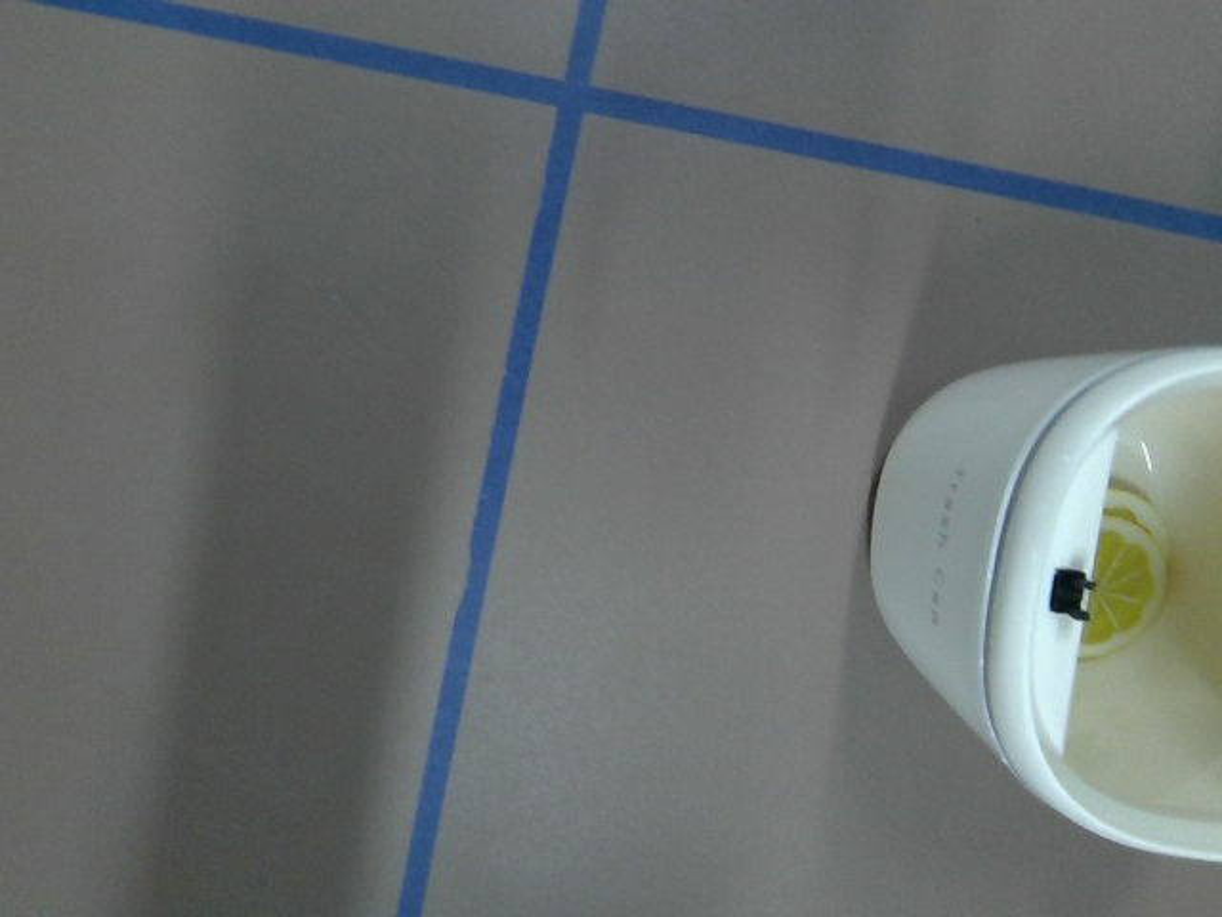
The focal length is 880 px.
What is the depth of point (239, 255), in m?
0.35
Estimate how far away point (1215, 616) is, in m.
0.33
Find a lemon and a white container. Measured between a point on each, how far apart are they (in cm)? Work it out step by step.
Lemon: pixel (1131, 562), depth ≈ 35.0 cm
White container: pixel (1003, 524), depth ≈ 27.0 cm
Offset across the image ≈ 9.0 cm
Depth offset = 35.0 - 27.0 = 8.0 cm
Straight-line distance = √(offset across the image² + depth offset²) = √(9.0² + 8.0²) = 12.0 cm
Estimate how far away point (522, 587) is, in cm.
36.7
